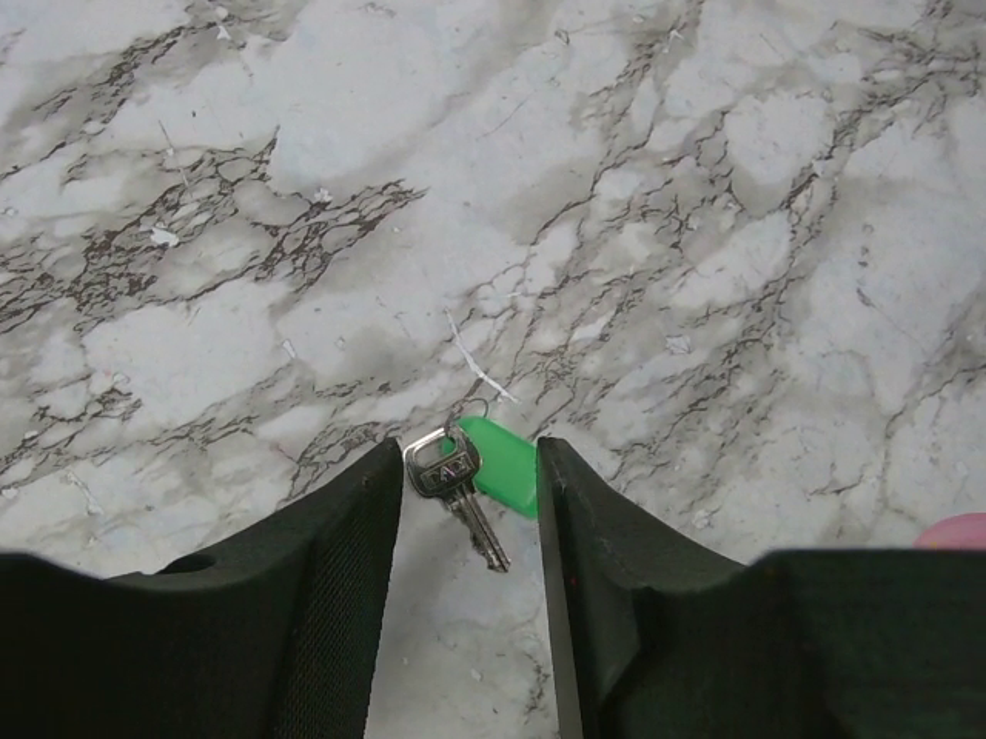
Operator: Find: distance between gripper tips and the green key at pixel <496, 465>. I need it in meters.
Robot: Distance from the claw tips to the green key at pixel <496, 465> is estimated at 0.060 metres.
